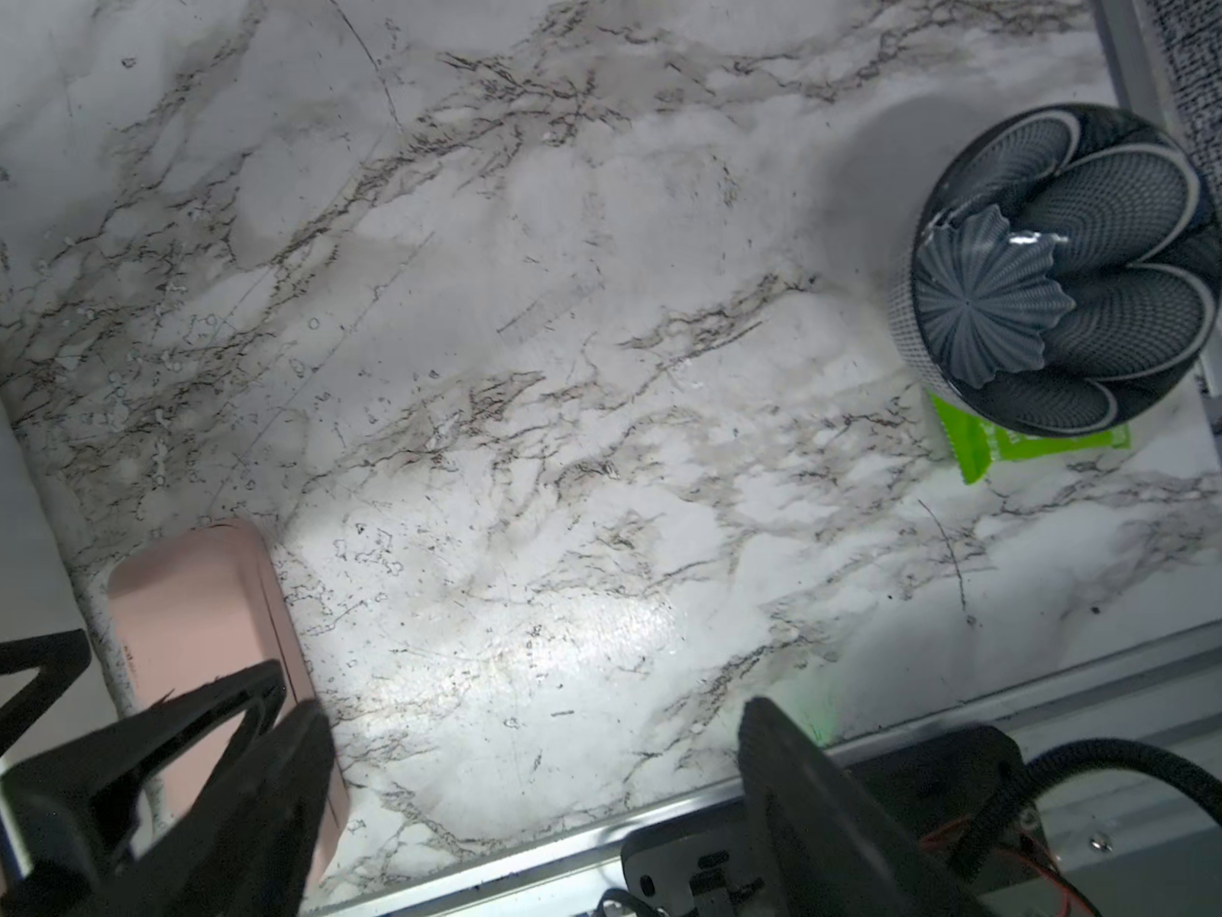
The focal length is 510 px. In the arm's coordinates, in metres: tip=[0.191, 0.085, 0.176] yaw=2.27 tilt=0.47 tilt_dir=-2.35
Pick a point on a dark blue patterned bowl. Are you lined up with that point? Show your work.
Dark blue patterned bowl: pixel (1066, 270)
Where the gripper would land: (554, 556)
Offset right in the picture ≈ 0.225 m
Offset up in the picture ≈ 0.127 m
Picture right, in the arm's axes = (cos(yaw), sin(yaw)) = (cos(2.27), sin(2.27)) = (-0.644, 0.765)
Picture up, in the arm's axes = (-sin(yaw), cos(yaw)) = (-0.765, -0.644)
Move = offset right × picture right + offset up × picture up = 0.225 × (-0.644, 0.765) + 0.127 × (-0.765, -0.644) = (-0.242, 0.090) m
New position = tip + move = (0.191, 0.085) + (-0.242, 0.090) = (-0.051, 0.175) m
Distance to move = √((-0.242)² + 0.090²) = 0.258 m
Lined up (within 0.02 m)? 0.258 ≥ 0.02, so no
